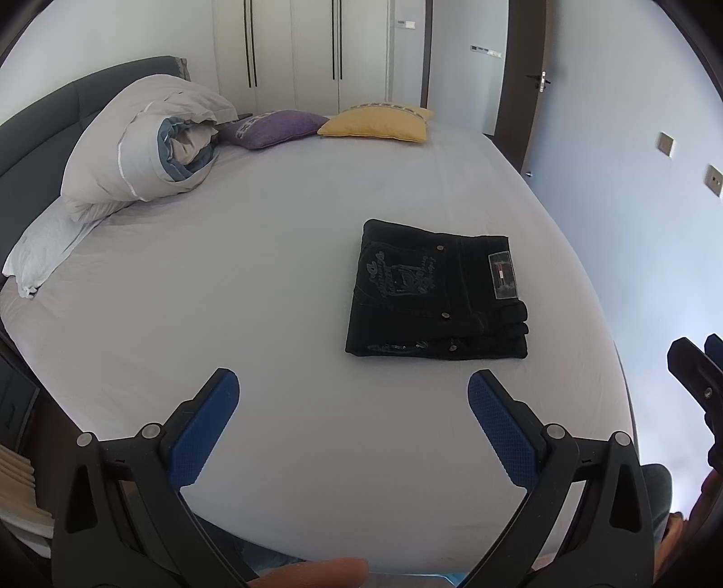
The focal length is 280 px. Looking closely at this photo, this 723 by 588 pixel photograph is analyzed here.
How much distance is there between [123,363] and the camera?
12.84 inches

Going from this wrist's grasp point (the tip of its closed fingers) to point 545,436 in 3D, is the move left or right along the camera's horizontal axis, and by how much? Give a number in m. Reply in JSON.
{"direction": "right", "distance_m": 0.063}

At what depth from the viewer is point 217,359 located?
1.125 feet

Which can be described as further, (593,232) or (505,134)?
(505,134)

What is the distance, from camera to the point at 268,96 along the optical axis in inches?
86.97

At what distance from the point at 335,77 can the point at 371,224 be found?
2.44 metres

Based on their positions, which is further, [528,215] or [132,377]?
[528,215]

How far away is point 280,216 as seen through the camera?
0.60 meters

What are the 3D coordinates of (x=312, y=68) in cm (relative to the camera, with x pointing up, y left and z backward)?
(209.6, 39.4, -197.2)

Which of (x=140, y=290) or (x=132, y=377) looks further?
(x=140, y=290)

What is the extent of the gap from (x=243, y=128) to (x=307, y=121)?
28.8cm

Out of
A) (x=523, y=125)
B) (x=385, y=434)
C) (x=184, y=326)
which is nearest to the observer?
(x=385, y=434)

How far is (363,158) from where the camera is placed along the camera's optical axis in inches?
34.39

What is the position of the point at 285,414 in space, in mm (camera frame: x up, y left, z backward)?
(-136, 78, -290)

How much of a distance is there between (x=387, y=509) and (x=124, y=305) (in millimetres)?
559

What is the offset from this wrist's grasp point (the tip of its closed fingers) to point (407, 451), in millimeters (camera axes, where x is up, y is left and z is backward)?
(-128, -54, -124)

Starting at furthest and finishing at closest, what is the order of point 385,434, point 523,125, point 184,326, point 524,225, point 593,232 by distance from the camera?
1. point 523,125
2. point 593,232
3. point 524,225
4. point 184,326
5. point 385,434

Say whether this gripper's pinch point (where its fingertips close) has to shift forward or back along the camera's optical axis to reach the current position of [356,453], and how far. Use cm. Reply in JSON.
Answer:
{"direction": "forward", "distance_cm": 12.6}

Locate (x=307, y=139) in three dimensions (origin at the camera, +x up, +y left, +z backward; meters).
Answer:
(0.656, 0.202, -1.065)

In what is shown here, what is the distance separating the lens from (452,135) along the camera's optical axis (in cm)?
116.9

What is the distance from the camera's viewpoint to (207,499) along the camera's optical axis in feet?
0.68

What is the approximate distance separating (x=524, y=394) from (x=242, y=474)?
1.115 ft

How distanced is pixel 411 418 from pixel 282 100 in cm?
293.3

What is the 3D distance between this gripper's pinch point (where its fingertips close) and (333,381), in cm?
20.2

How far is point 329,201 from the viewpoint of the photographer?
2.135 ft

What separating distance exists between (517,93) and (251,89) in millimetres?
2660

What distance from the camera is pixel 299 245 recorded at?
52.2cm
